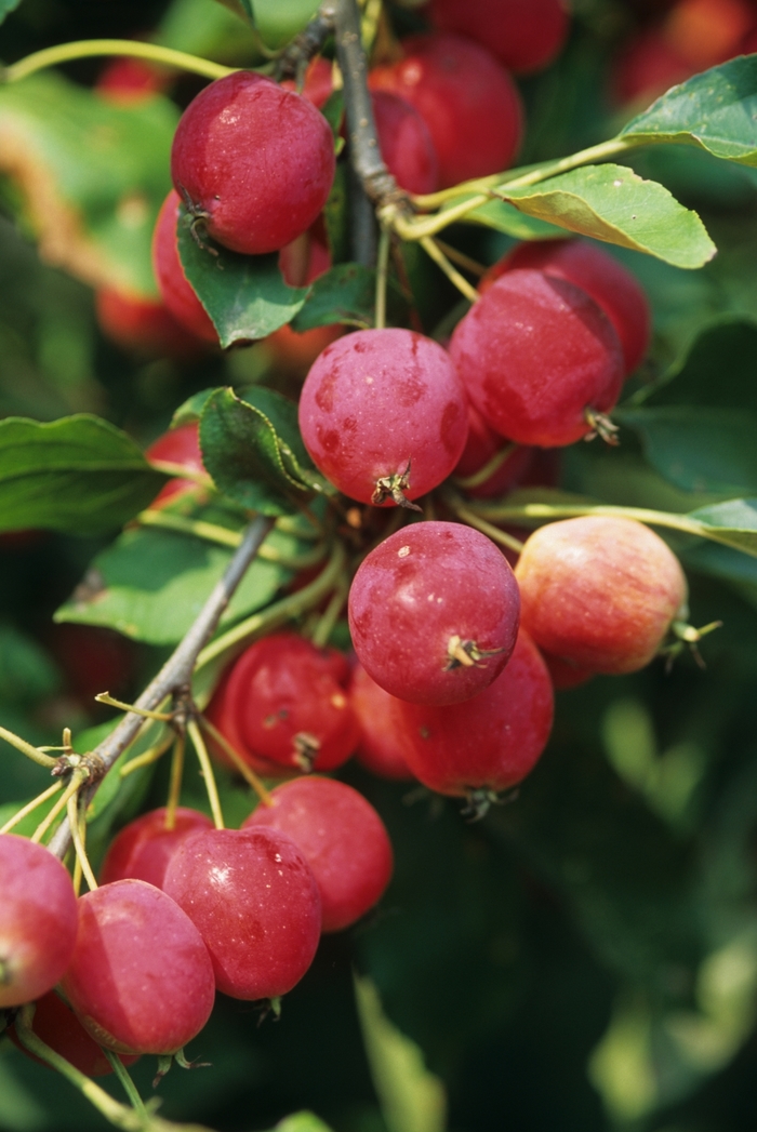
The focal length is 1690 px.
The camera sees the yellow-green stem at column 206, row 773 at a depth of 10 inches.
The real-world distance between the green foliage at column 618, row 213 and the yellow-green stem at column 206, row 773 is approximately 4 inches.
From the viewpoint of this photo, the green leaf at column 169, row 584 is 12 inches away.
The thin twig at column 174, row 668 lies at roughly 10 inches from the camera.
The distance between the camera and the green foliage at column 618, row 213 comes out to 10 inches.
